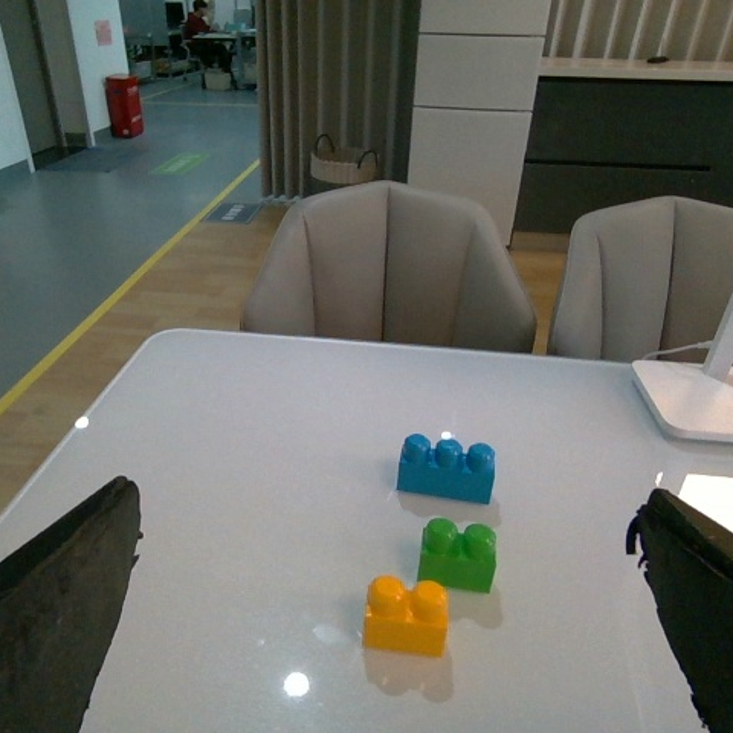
Give the true size of the blue brick near (445, 472) along its longest axis.
=> 0.092 metres
Estimate depth: the blue brick near (445, 472).
=> 0.606 metres
